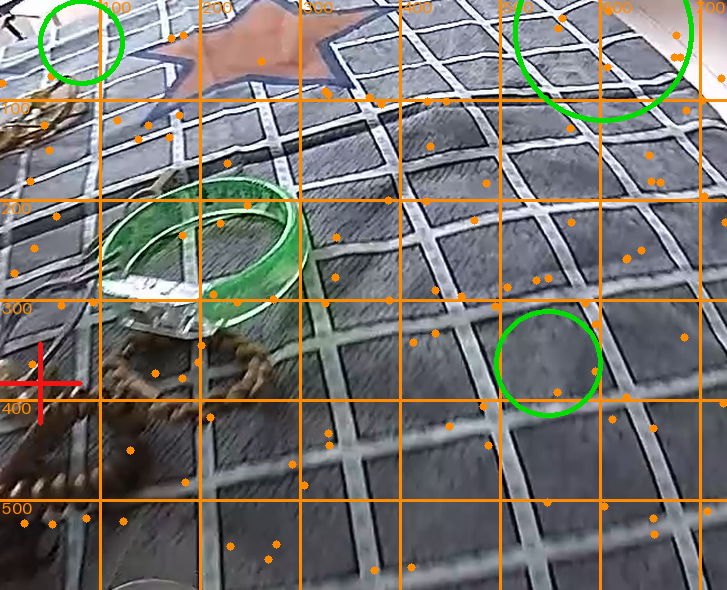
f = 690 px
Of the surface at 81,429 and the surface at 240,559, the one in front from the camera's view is the surface at 240,559.
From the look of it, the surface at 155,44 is 402 mm from the camera.
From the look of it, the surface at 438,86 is 306 mm from the camera.
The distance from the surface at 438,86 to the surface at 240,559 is 225 mm.
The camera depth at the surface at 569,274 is 225 mm.
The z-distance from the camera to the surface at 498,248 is 235 mm.
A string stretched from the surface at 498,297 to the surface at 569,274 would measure 27 mm.
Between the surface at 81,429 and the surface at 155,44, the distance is 285 mm.
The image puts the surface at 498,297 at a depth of 221 mm.
